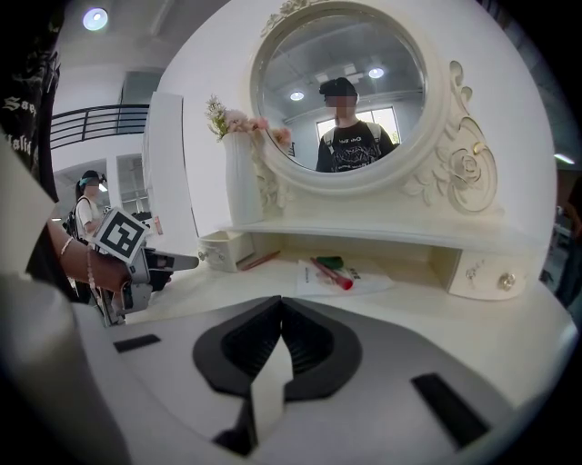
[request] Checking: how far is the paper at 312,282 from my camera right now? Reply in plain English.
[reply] Estimated at 0.225 m.
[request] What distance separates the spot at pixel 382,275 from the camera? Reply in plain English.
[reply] Looks like 0.205 m.
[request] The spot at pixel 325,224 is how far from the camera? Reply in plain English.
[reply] I'd say 0.256 m.
